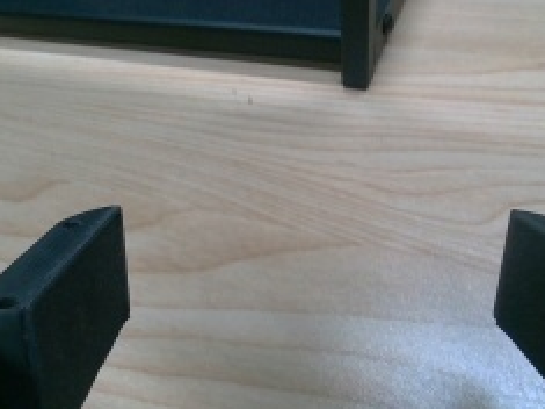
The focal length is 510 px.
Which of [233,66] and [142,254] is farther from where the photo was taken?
[233,66]

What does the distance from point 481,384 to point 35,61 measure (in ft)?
0.789

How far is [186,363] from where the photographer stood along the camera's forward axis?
0.143 meters

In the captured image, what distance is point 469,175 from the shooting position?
6.87 inches

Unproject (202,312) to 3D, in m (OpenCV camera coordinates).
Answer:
(-0.021, 0.033, 0.153)

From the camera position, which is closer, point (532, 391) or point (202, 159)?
point (532, 391)

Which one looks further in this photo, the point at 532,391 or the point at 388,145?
the point at 388,145

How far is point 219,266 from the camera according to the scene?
163mm

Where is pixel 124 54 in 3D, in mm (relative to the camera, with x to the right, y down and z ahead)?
(-73, -74, 248)

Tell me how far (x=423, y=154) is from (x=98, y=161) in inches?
4.92

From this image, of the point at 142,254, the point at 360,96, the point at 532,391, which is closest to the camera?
the point at 532,391

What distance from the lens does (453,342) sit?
13.8 cm

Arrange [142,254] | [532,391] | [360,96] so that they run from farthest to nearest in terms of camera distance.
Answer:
[360,96]
[142,254]
[532,391]

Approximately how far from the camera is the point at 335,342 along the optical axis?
14.2 cm

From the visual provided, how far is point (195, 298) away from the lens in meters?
0.156

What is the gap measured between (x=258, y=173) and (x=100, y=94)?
9.2 centimetres

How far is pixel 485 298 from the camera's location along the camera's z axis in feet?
0.476

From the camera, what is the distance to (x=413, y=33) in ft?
0.759

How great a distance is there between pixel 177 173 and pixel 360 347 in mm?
94

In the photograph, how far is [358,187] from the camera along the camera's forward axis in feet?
0.580

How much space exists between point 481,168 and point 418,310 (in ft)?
0.200

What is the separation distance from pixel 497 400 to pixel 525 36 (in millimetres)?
164

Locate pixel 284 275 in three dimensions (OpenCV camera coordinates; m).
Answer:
(0.004, 0.022, 0.158)
